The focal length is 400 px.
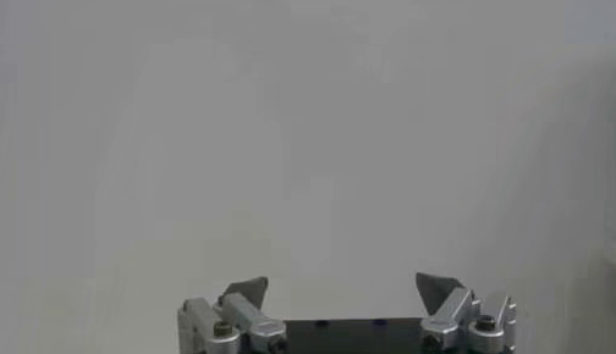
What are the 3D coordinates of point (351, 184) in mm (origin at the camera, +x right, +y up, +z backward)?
(50, -9, -455)

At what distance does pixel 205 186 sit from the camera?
462 mm

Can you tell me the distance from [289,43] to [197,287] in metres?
0.30

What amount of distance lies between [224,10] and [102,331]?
0.40m

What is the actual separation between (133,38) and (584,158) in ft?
1.71

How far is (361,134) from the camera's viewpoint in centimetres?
45.0

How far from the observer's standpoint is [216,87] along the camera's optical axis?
0.45 metres

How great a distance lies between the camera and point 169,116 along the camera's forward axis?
1.502 feet

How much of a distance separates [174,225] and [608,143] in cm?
50.7

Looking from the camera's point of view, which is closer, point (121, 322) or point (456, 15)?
point (456, 15)

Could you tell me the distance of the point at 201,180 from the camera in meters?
0.46

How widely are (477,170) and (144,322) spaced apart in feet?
1.40

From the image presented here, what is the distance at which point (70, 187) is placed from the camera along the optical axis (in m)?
0.47

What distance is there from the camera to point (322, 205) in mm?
458

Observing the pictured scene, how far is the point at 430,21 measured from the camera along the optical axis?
17.19 inches

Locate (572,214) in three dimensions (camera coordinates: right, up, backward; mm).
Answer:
(310, -43, -449)

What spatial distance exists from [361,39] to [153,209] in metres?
0.30

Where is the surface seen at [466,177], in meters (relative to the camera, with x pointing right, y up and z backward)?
(0.181, -0.001, -0.449)

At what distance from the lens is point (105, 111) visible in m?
0.46
